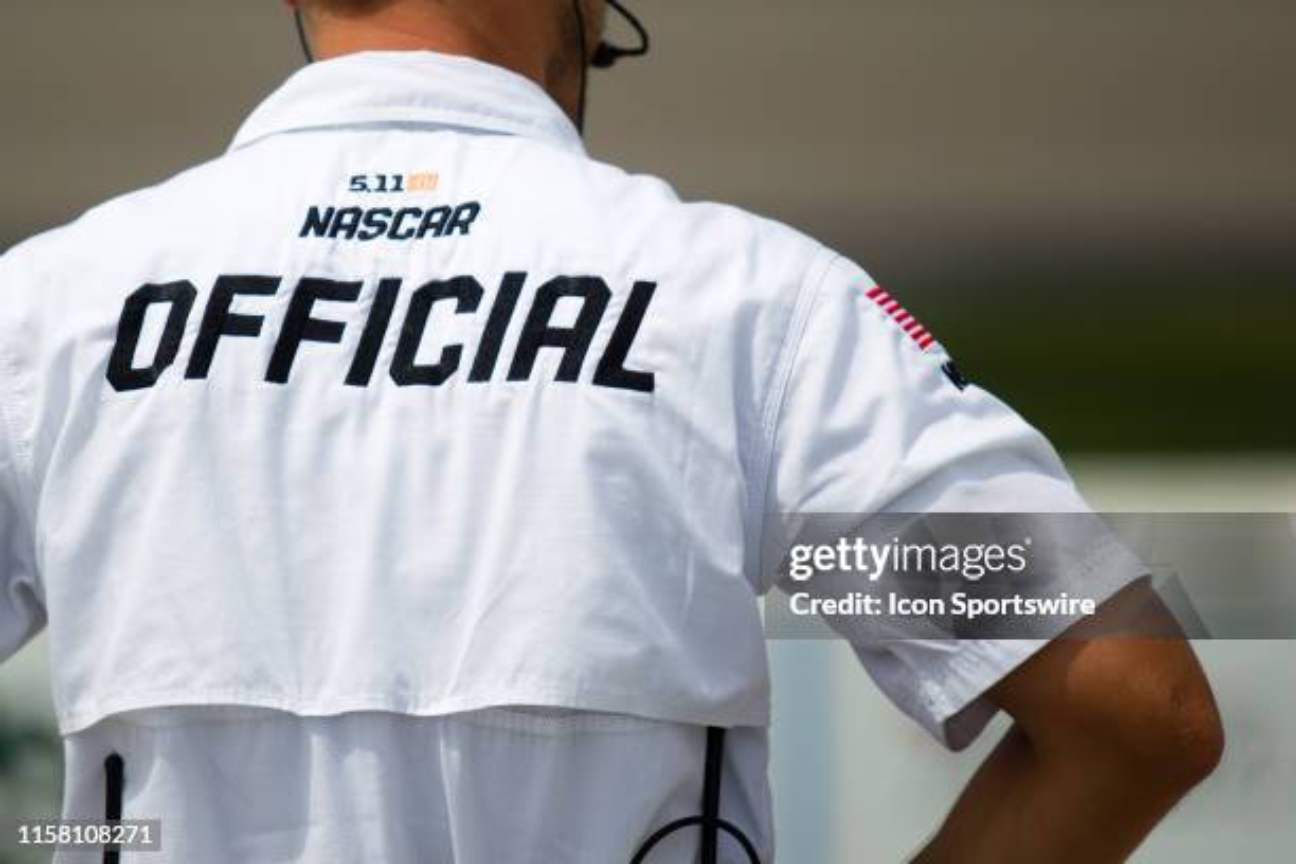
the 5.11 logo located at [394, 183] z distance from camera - 2.03 m.
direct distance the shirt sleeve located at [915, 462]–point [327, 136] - 0.41 m.
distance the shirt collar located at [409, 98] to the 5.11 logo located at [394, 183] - 0.07 m.
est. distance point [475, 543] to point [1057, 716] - 0.34 m.
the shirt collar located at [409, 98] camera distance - 2.07 m.
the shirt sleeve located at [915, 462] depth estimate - 1.93 m.
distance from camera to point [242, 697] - 1.95 m.
